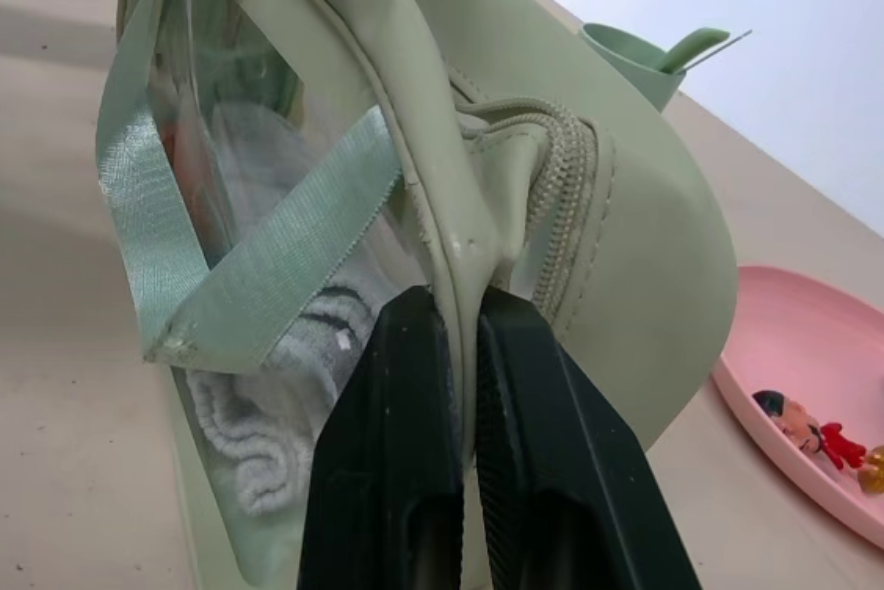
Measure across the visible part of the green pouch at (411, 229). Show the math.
True size: about 12.4 cm
Endpoints: (133, 296), (692, 162)
Size in the image = sqrt((692 - 133)^2 + (296 - 162)^2) = 575 px
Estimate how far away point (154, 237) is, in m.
0.164
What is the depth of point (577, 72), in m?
0.129
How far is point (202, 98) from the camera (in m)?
0.201
